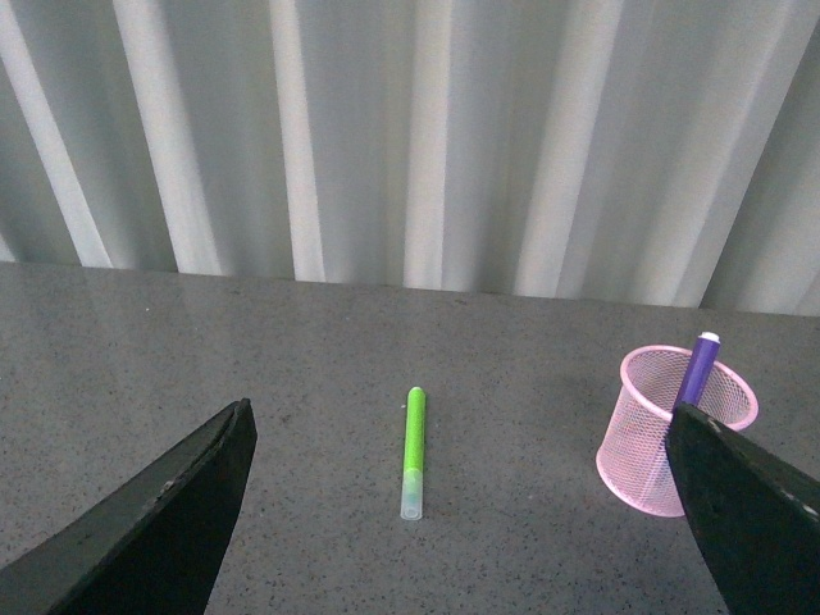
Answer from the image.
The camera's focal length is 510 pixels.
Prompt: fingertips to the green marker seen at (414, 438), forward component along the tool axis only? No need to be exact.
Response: Approximately 24 centimeters.

